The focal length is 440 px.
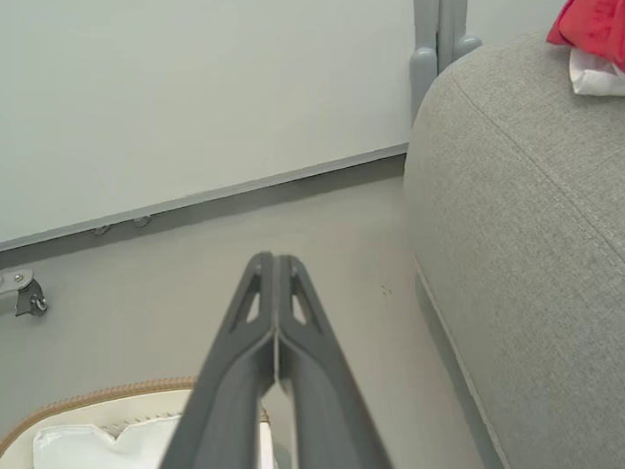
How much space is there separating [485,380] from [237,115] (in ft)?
1.718

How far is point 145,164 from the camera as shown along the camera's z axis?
2.387ft

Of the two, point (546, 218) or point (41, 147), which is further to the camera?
point (41, 147)

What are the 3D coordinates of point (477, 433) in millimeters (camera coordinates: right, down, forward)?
(178, 216, 496)

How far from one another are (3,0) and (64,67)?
11.0cm

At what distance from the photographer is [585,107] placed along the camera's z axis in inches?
11.94

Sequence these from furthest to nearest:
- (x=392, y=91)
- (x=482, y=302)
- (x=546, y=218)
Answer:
1. (x=392, y=91)
2. (x=482, y=302)
3. (x=546, y=218)

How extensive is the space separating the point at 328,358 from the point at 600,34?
31.2 cm

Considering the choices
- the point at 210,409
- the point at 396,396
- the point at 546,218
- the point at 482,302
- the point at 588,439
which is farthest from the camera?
the point at 396,396

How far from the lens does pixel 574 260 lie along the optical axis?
258mm

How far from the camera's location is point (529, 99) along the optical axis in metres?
0.335

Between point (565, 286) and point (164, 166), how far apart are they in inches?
25.16

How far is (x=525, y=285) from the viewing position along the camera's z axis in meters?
0.285

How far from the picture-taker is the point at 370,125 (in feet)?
2.458

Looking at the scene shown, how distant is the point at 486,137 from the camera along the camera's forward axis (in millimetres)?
347

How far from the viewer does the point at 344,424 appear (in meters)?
0.064

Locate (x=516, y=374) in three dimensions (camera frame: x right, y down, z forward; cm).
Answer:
(13.4, 9.3, 30.6)

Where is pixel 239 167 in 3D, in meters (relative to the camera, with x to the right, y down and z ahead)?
(-0.130, -0.118, 0.762)

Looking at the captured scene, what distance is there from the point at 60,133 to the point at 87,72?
4.74 inches

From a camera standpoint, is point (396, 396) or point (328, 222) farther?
point (328, 222)

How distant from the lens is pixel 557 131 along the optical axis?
0.996 feet

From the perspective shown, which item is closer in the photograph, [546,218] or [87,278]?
[546,218]

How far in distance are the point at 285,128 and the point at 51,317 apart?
21.06 inches
